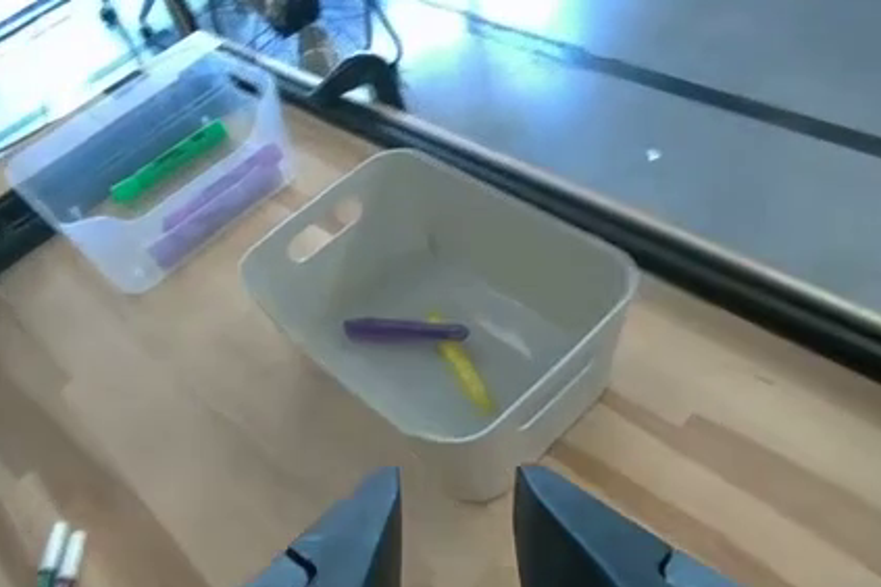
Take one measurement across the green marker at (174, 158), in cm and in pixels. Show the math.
True size ≈ 12.0 cm
Opposite edges: (113, 199), (224, 126)
Size in pixels = √((224 - 113)² + (199 - 126)²) = 133 px
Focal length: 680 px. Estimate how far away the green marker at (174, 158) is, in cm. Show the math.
Distance from the camera = focal length · true size / size in pixels = 680 · 12.0 / 133 = 61.4 cm
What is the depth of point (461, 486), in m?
0.347
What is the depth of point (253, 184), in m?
0.545
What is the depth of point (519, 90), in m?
2.123
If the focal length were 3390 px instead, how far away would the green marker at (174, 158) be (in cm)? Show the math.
Distance from the camera = focal length · true size / size in pixels = 3390 · 12.0 / 133 = 305.9 cm
